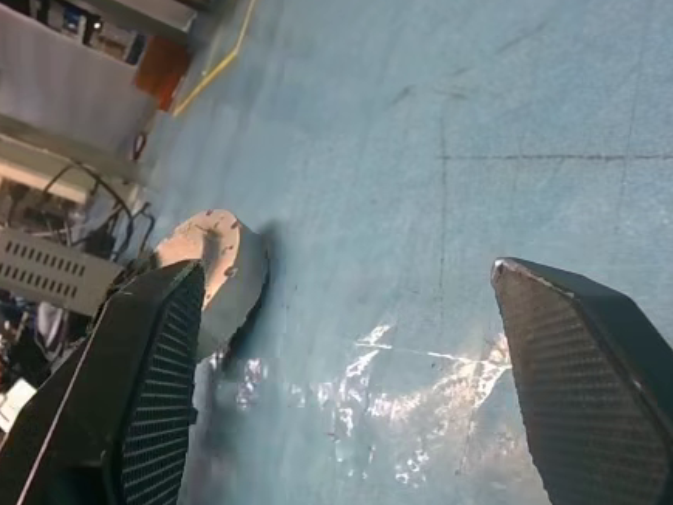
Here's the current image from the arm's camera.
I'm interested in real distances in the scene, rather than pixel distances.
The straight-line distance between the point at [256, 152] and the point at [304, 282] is 0.184 m.
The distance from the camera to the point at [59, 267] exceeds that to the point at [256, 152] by 0.283 m.
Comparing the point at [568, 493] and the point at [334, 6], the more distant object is the point at [334, 6].
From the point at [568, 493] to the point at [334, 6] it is 0.381 m.
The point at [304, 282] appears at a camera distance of 0.310 m.
